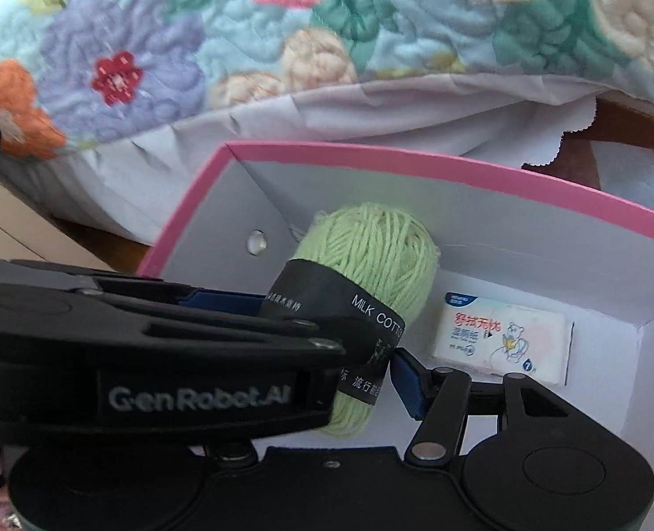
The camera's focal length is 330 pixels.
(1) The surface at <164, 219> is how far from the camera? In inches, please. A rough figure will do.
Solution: It's about 11 in away.
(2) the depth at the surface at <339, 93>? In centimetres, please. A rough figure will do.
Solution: The surface at <339, 93> sits about 17 cm away.
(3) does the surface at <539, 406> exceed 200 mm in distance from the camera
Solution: no
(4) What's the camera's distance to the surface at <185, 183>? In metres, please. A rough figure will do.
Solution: It's about 0.25 m away.
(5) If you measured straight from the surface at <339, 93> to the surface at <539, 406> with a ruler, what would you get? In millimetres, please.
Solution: approx 181 mm
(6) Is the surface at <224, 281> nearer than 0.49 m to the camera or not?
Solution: yes
